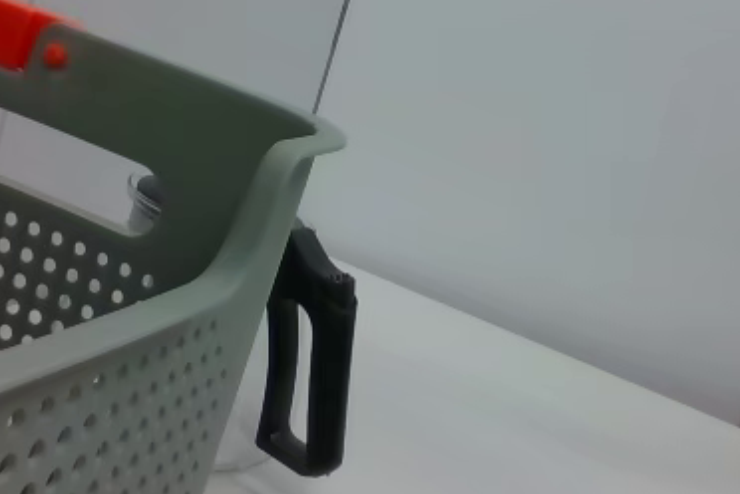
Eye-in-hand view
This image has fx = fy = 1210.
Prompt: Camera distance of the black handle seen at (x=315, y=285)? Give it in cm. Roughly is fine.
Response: I'd say 53 centimeters.

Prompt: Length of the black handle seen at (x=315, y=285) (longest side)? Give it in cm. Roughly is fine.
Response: Around 11 centimeters, longest side.

